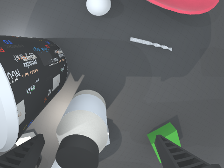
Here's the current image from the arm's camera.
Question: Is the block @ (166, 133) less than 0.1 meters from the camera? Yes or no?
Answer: no

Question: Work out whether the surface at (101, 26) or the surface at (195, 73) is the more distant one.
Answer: the surface at (195, 73)

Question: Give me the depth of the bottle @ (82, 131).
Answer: 0.089 meters

